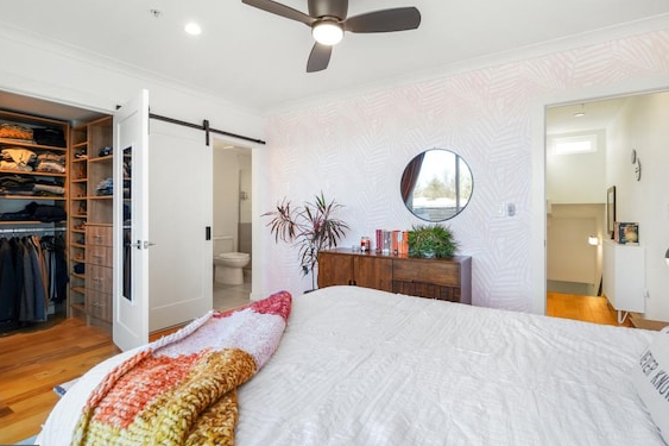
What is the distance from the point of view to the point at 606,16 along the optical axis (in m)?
2.31

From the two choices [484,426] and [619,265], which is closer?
[484,426]

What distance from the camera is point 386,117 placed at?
3.52 m

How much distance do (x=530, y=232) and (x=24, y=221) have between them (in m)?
4.75

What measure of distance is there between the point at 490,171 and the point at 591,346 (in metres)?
2.01

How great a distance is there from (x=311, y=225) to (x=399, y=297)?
2192mm

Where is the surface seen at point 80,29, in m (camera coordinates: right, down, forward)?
(-1.82, -1.39, 2.47)

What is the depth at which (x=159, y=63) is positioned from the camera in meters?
3.06

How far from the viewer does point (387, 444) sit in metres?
0.73

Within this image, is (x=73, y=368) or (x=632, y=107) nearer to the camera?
(x=73, y=368)

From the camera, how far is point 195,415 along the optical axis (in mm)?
773

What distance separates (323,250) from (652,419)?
2.98 meters

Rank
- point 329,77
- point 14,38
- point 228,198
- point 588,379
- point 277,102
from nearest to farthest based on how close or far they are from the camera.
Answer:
1. point 588,379
2. point 14,38
3. point 329,77
4. point 277,102
5. point 228,198

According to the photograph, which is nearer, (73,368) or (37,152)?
(73,368)

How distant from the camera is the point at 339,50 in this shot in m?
2.82

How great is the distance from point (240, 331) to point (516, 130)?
2.73m

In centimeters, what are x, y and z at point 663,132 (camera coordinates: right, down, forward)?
(300, -83, 311)

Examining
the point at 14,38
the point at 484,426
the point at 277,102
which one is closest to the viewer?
the point at 484,426

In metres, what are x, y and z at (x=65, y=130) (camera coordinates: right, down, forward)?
(-2.98, -1.03, 3.85)

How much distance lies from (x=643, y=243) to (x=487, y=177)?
206cm

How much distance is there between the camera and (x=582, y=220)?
5.62m

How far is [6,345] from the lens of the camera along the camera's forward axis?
303 centimetres

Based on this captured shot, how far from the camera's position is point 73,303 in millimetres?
3874
